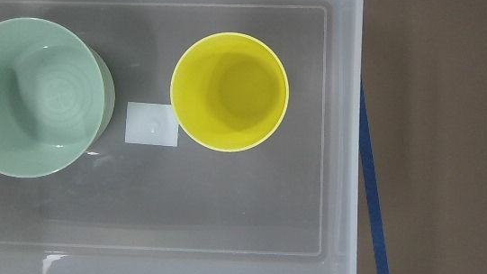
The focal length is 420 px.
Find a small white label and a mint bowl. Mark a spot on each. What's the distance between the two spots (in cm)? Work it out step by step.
Small white label: at (151, 125), depth ≈ 35.5 cm
Mint bowl: at (45, 96), depth ≈ 35.7 cm
Offset in the image plane ≈ 9.4 cm
Depth offset = 35.7 - 35.5 = 0.2 cm
Total distance = √(offset in the image plane² + depth offset²) = √(9.4² + 0.2²) = 9.4 cm
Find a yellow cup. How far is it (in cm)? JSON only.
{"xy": [230, 91], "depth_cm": 34.7}
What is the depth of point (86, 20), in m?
0.358
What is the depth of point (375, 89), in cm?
34.9
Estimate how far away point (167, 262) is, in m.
0.352
